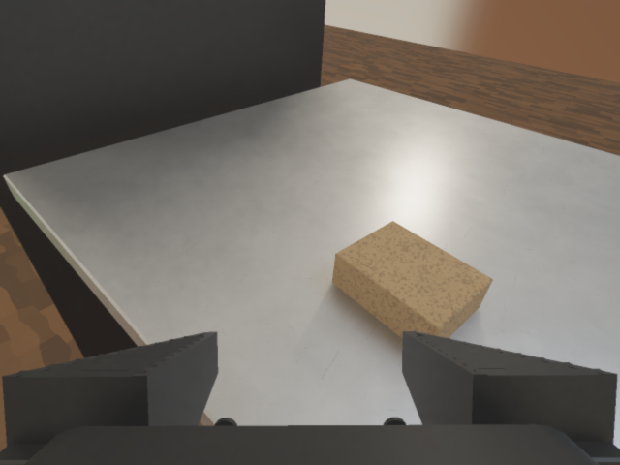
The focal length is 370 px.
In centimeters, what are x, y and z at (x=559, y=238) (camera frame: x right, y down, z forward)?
(25.0, 0.6, 36.7)

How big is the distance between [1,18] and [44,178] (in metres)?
0.194

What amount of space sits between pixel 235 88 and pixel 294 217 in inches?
17.13

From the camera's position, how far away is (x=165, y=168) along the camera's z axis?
1.444ft

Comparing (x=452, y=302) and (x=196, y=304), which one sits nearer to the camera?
(x=452, y=302)

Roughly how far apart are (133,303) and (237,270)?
82mm

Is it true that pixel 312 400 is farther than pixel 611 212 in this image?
No

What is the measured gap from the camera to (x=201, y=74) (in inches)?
24.88

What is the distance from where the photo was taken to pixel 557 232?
37.6cm

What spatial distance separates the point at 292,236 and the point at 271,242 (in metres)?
0.021

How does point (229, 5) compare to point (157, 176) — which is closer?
point (157, 176)

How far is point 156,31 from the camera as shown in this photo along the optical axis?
548mm

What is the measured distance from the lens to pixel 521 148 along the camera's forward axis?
0.542 meters

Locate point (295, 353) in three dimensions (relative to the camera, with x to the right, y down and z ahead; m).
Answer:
(-0.009, 0.082, 0.247)

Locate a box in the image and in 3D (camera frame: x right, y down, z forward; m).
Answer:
(410,282), at (0.071, 0.035, 0.260)

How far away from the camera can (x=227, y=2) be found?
61.0 centimetres

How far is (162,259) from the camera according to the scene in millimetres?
314

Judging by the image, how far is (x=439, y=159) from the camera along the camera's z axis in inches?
19.63
